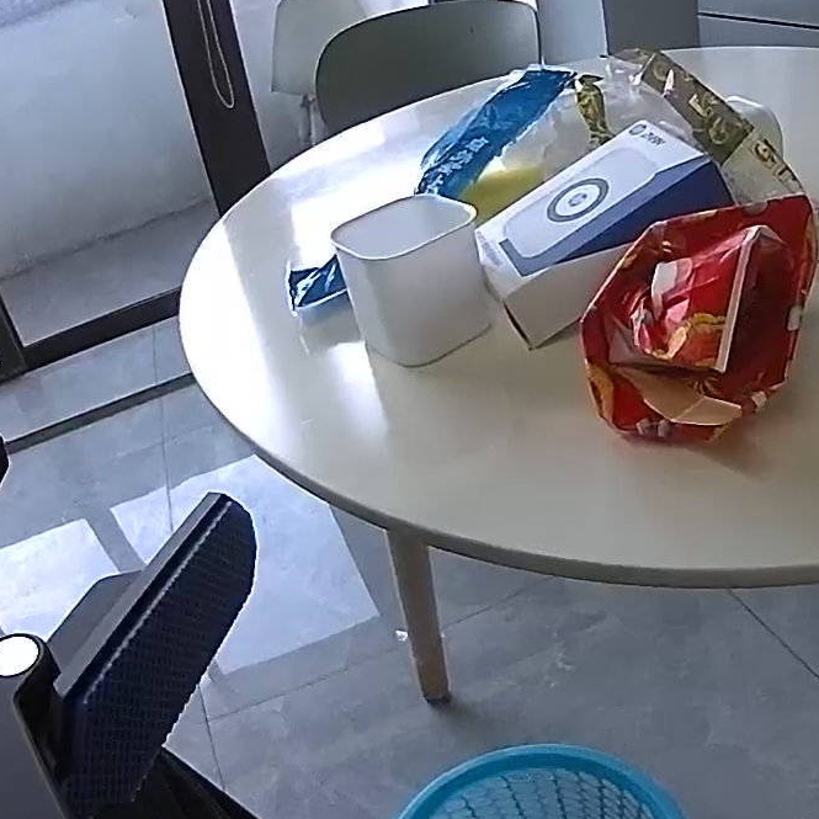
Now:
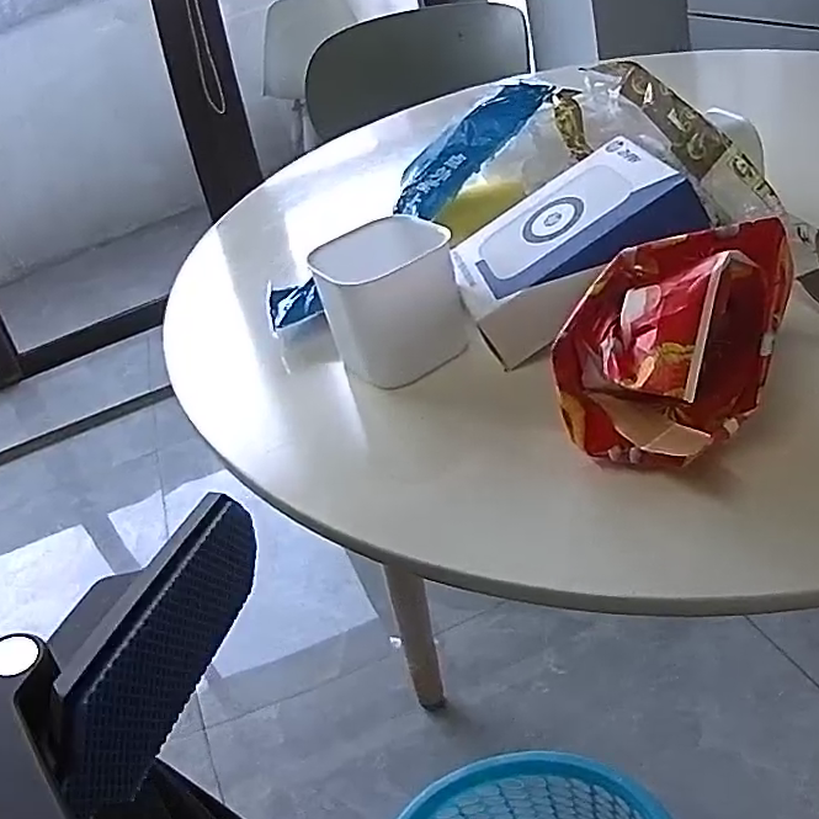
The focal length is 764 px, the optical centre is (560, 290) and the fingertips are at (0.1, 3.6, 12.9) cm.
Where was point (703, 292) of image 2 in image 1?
[734, 264]
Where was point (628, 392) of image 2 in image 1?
[658, 364]
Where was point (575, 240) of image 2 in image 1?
[601, 219]
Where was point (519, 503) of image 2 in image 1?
[547, 476]
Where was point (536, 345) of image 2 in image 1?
[561, 323]
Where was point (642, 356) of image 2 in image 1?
[673, 327]
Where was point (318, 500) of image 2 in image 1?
[341, 478]
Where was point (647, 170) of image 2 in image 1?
[671, 152]
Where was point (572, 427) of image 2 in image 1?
[600, 401]
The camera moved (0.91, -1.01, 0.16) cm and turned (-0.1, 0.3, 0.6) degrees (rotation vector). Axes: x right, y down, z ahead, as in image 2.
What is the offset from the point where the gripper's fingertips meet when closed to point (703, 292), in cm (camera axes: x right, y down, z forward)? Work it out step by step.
Match in image 1: (734, 264)
Lens distortion: small
Without the rotation = (734, 264) rotated by (0.1, -0.3, -0.6) degrees = (730, 261)
Disparity in y = 261 - 292 = -31 px
Pixels from centre = 261 - 290 = -29 px
Depth = (focal length × move down - pixels from centre × move ahead) / disparity = (764 × (-1.01) - (-29) × 0.16) / (-31) = (-771.64 - (-4.64)) / (-31) = -767 / (-31) = 24.7 cm
Right of the camera = (x - centre x) × depth / focal length = (703 - 560) × 24.7 / 764 = 4.6 cm
Down from the camera = (y - centre y) × depth / focal length = (292 - 290) × 24.7 / 764 = 0.1 cm
From the fingertips = (right, down, depth) - fingertips = (4.6, 0.1, 24.7) - (0.1, 3.6, 12.9) = (4.5, -3.5, 11.8) cm
Between the fingers? no
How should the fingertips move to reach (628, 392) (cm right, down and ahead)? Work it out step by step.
Match in image 1: (658, 364)
Lens distortion: small
Without the rotation = (658, 364) rotated by (0.1, -0.3, -0.6) degrees = (655, 362)
Disparity in y = 362 - 392 = -30 px
Pixels from centre = 362 - 290 = 72 px
Depth = (focal length × move down - pixels from centre × move ahead) / disparity = (764 × (-1.01) - 72 × 0.16) / (-30) = (-771.64 - 11.52) / (-30) = -783.16 / (-30) = 26.1 cm
Right of the camera = (x - centre x) × depth / focal length = (628 - 560) × 26.1 / 764 = 2.3 cm
Down from the camera = (y - centre y) × depth / focal length = (392 - 290) × 26.1 / 764 = 3.5 cm
From the fingertips = (right, down, depth) - fingertips = (2.3, 3.5, 26.1) - (0.1, 3.6, 12.9) = (2.2, -0.1, 13.2) cm
Between the fingers? no
